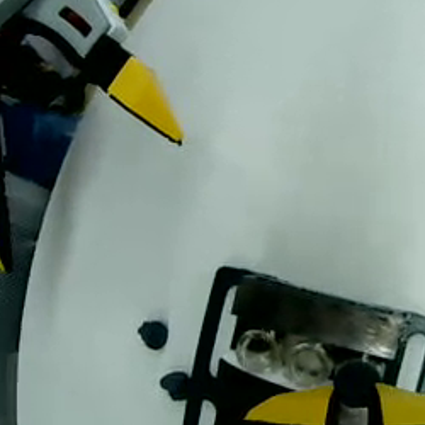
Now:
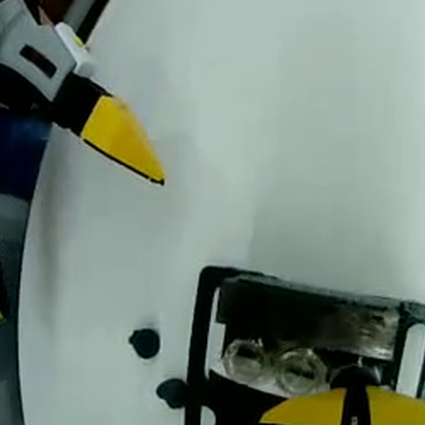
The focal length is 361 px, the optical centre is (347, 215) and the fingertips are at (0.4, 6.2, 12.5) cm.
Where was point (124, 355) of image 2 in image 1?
[131, 344]
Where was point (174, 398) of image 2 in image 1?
[177, 390]
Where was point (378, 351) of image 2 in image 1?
[382, 349]
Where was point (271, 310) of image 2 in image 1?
[283, 304]
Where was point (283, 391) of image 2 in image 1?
[289, 382]
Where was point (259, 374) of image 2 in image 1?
[268, 366]
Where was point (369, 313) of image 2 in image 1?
[375, 314]
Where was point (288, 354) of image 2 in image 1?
[298, 346]
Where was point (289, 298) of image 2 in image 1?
[301, 296]
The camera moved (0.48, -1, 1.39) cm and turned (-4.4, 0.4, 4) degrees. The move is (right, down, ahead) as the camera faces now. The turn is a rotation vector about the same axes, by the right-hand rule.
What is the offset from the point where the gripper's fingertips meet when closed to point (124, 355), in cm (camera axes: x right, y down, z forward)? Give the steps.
In image 1: (131, 344)
Lens distortion: large, but it mostly cancels out here
Without the rotation = (131, 344) rotated by (4.4, -0.4, -4) degrees = (142, 328)
Disparity in y = 328 - 355 = -27 px
Pixels from centre = 328 - 215 = 113 px
Depth = (focal length * move down - pixels from centre * move ahead) / disparity = (361 * (-1) - 113 * 1.39) / (-27) = (-361 - 157.07) / (-27) = -518.07 / (-27) = 19.2 cm
Right of the camera ~ -14.7 cm
Down from the camera ~ 9.2 cm
From the fingertips = (right, down, depth) - fingertips = (-14.7, 9.2, 19.2) - (0.4, 6.2, 12.5) = (-15.1, 3.0, 6.7) cm
Would closing now pinch that exact spot? no
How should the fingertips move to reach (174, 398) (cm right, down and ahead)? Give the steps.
In image 1: (177, 390)
Lens distortion: too large to triangulate
Depth ~ 17.4 cm
Right of the camera ~ -10.1 cm
Down from the camera ~ 10.7 cm
From the fingertips = (right, down, depth) - fingertips = (-10.1, 10.7, 17.4) - (0.4, 6.2, 12.5) = (-10.5, 4.5, 4.9) cm
Would closing now pinch that exact spot? no
